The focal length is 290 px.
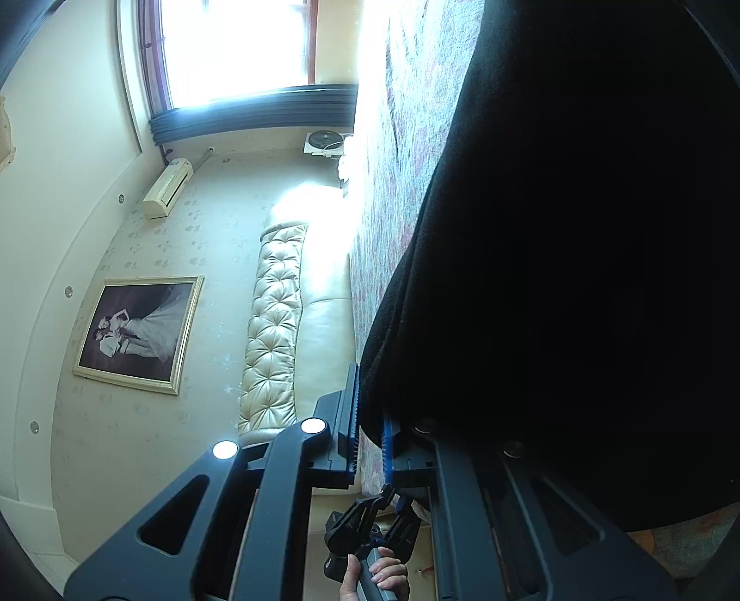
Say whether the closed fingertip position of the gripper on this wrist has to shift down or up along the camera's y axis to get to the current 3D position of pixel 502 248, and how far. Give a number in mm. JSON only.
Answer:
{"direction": "up", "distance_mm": 51}

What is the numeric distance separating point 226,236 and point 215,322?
788 millimetres

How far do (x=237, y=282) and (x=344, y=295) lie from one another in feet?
3.035

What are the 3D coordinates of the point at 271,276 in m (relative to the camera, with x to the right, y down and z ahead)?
(-0.587, -0.144, 1.556)

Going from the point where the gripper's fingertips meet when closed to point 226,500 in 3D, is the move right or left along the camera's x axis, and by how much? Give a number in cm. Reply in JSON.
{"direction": "left", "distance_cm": 3.5}

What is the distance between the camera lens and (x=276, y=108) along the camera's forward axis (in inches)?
91.54

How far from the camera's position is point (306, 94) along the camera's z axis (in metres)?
2.222

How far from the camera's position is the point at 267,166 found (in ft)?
8.473

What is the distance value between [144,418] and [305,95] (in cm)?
305.1

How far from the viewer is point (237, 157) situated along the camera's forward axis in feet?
8.898

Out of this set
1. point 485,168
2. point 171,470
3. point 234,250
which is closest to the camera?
point 485,168

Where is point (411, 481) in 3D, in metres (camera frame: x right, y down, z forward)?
(0.011, 0.050, 0.068)

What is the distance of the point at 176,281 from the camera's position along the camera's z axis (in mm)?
1790

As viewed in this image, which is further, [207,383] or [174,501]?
[207,383]

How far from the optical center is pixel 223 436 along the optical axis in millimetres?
1295

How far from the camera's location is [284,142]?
2748mm

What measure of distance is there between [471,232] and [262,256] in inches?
69.68

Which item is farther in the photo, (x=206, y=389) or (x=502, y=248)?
(x=206, y=389)

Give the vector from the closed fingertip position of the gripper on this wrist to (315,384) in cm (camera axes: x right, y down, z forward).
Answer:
(-25.5, 32.4, 105.4)

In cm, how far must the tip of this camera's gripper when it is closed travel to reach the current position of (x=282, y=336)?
130.0

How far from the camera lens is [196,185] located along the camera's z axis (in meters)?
2.456

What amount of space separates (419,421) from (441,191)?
69mm

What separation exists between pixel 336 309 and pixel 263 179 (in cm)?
188.9

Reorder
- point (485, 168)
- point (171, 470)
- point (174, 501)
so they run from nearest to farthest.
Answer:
point (174, 501), point (485, 168), point (171, 470)

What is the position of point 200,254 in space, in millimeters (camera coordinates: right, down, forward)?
(-1381, -377, 1942)

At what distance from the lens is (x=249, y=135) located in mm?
2637

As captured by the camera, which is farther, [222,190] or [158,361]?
[222,190]
